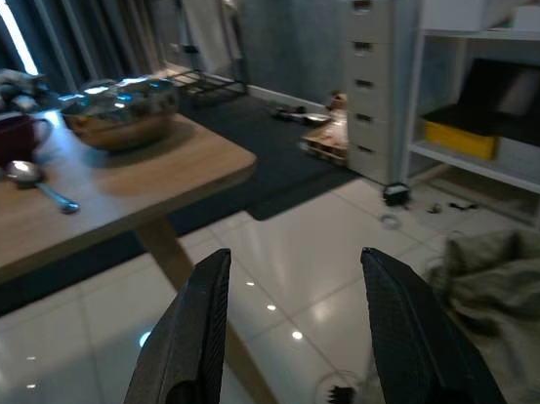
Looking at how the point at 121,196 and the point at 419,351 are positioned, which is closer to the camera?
the point at 419,351

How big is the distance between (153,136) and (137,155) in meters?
0.04

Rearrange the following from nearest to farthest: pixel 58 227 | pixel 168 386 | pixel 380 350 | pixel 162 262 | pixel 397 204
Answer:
pixel 168 386 < pixel 380 350 < pixel 58 227 < pixel 162 262 < pixel 397 204

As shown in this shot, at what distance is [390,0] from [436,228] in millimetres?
773

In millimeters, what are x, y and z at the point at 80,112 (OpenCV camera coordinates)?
(-279, -132, 573)

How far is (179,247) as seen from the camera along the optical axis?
55.4 cm

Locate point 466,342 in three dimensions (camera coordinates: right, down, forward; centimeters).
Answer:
(3.7, 2.7, 7.6)

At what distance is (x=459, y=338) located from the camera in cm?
7.5

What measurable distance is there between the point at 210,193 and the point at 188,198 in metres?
0.02

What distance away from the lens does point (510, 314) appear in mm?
488

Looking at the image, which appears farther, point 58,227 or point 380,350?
point 58,227

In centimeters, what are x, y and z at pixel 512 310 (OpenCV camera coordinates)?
(29.0, 13.1, 48.2)

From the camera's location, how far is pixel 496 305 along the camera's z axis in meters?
0.50

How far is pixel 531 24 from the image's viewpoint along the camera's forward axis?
1.08 metres

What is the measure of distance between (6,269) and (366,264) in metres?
0.36

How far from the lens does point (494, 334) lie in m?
0.49

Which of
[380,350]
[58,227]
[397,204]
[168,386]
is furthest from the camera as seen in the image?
[397,204]

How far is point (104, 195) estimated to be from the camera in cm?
44.1

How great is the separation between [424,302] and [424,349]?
13 millimetres

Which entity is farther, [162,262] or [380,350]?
[162,262]

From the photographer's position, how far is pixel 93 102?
588mm

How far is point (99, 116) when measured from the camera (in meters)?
0.50

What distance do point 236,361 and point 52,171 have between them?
0.41 m
